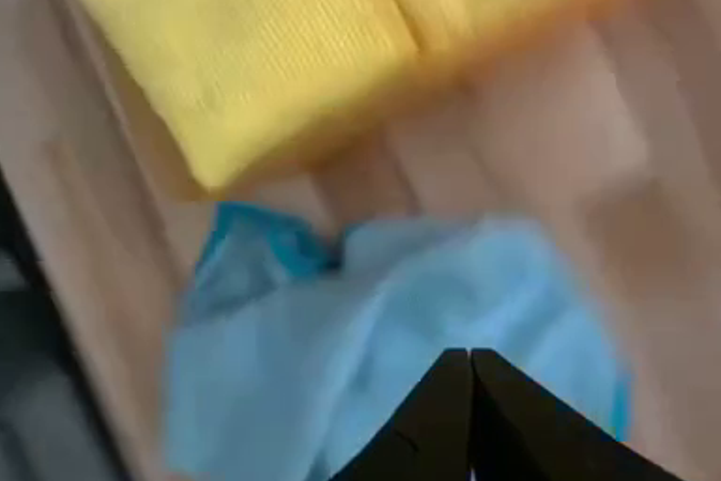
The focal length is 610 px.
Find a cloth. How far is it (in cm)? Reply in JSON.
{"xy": [316, 331], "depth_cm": 22.0}
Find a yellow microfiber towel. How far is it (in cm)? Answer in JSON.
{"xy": [269, 25], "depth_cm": 17.9}
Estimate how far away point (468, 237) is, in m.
0.222
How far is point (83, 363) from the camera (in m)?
0.349
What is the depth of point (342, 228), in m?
0.270
